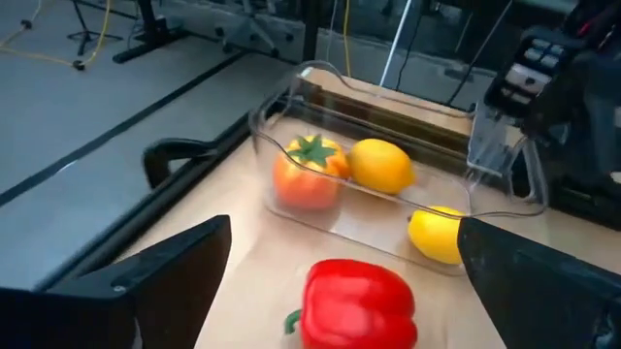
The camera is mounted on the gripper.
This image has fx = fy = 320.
> If the orange-yellow fruit at (x=381, y=166) slid straight away from the gripper, which way would it move across this image, right or left?
right
> Using the usual image convention with the origin at the top-left corner, which has a smaller row index: the orange tomato-like fruit at (x=310, y=174) or the pepper at (x=354, y=305)?
the orange tomato-like fruit
> A curtain is lowered over the photo from its top edge. Which of the pepper at (x=354, y=305) or the orange tomato-like fruit at (x=310, y=174) gets covered first?
the orange tomato-like fruit
